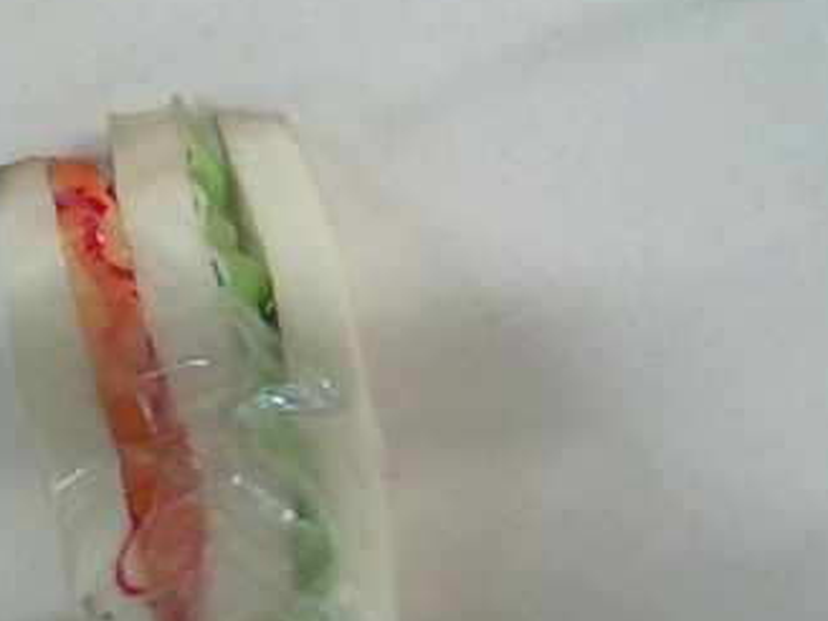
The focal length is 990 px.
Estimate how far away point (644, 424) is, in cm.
17.5
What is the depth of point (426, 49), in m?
0.162
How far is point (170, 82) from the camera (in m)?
0.167
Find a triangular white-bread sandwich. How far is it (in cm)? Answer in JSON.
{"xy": [178, 310], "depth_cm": 14.0}
